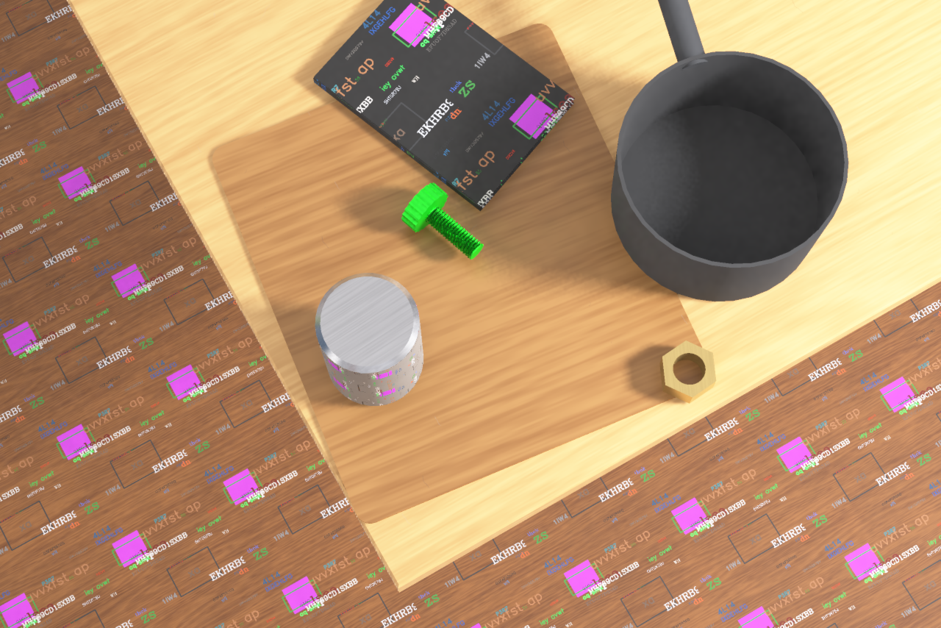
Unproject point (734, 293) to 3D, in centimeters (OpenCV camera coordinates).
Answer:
(20.0, -1.6, 134.3)

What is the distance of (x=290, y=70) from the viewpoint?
1.423 meters

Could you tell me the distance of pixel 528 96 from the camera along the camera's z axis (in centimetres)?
140.3

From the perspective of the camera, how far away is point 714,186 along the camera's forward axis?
1388 mm

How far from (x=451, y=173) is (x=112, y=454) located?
0.943 metres

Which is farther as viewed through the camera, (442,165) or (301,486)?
(301,486)

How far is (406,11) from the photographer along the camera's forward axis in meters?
1.424

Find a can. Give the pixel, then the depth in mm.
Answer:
[370,338], 1244 mm

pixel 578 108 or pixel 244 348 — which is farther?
pixel 244 348

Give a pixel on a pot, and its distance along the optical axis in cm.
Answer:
(725,169), 139.2 cm

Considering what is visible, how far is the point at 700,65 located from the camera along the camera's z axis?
52.45 inches

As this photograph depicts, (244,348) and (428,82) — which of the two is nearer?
(428,82)

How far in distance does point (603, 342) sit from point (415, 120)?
231mm

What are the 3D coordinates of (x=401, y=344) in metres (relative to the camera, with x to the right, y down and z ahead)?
(-0.048, 0.021, 1.243)

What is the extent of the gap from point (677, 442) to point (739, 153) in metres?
0.836

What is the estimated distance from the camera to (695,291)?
1.347 m

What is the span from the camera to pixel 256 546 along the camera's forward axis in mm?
2146

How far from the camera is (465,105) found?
1.401 m

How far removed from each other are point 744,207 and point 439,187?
239 millimetres
